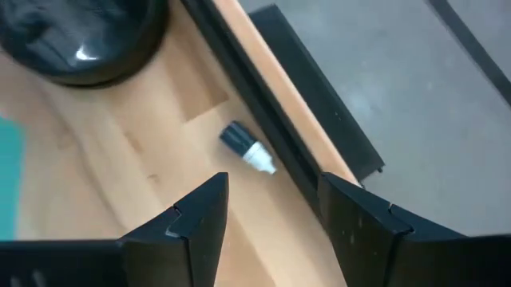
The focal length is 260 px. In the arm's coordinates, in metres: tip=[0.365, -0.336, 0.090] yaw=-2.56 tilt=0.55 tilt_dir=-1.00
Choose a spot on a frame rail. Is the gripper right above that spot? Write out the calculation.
Frame rail: at (275, 132)
Spot straight below the gripper: (267, 190)
Gap right in the image ~ 0.006 m
Gap up in the image ~ 0.042 m
Image right, in the arm's axes = (cos(yaw), sin(yaw)) = (cos(-2.56), sin(-2.56)) = (-0.836, -0.549)
Image up, in the arm's axes = (-sin(yaw), cos(yaw)) = (0.549, -0.836)
Move = gap right * image right + gap up * image up = 0.006 * (-0.836, -0.549) + 0.042 * (0.549, -0.836) = (0.018, -0.038) m
New position = tip + move = (0.365, -0.336) + (0.018, -0.038) = (0.383, -0.374) m
Length of the move = sqrt(0.018**2 + (-0.038)**2) = 0.042 m
Lined up (within 0.02 m)? 0.042 >= 0.02, so no
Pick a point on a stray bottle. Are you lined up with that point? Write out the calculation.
Stray bottle: at (246, 149)
Spot straight below the gripper: (267, 190)
Gap right in the image ~ -0.016 m
Gap up in the image ~ 0.030 m
Image right, in the arm's axes = (cos(yaw), sin(yaw)) = (cos(-2.56), sin(-2.56)) = (-0.836, -0.549)
Image up, in the arm's axes = (-sin(yaw), cos(yaw)) = (0.549, -0.836)
Move = gap right * image right + gap up * image up = -0.016 * (-0.836, -0.549) + 0.030 * (0.549, -0.836) = (0.030, -0.016) m
New position = tip + move = (0.365, -0.336) + (0.030, -0.016) = (0.395, -0.352) m
Length of the move = sqrt(0.030**2 + (-0.016)**2) = 0.034 m
Lined up (within 0.02 m)? 0.034 >= 0.02, so no
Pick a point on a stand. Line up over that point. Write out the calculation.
Stand: at (76, 36)
Spot straight below the gripper: (267, 190)
Gap right in the image ~ -0.140 m
Gap up in the image ~ 0.109 m
Image right, in the arm's axes = (cos(yaw), sin(yaw)) = (cos(-2.56), sin(-2.56)) = (-0.836, -0.549)
Image up, in the arm's axes = (-sin(yaw), cos(yaw)) = (0.549, -0.836)
Move = gap right * image right + gap up * image up = -0.140 * (-0.836, -0.549) + 0.109 * (0.549, -0.836) = (0.177, -0.014) m
New position = tip + move = (0.365, -0.336) + (0.177, -0.014) = (0.542, -0.350) m
Length of the move = sqrt(0.177**2 + (-0.014)**2) = 0.178 m
Lined up before the move (within 0.02 m)? 0.178 >= 0.02, so no
